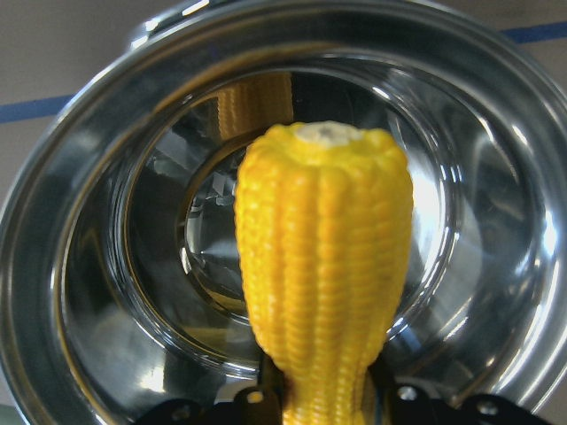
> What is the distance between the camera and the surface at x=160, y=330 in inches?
8.8 inches.
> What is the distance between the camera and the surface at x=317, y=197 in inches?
4.0 inches.
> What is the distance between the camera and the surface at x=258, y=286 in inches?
4.8 inches.
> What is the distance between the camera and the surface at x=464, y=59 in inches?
5.6 inches.
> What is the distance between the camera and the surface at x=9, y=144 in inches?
9.8 inches.
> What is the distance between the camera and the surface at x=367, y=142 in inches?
4.3 inches.
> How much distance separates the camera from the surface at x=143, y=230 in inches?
8.7 inches.
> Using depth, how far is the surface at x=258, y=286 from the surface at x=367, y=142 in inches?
2.0 inches.
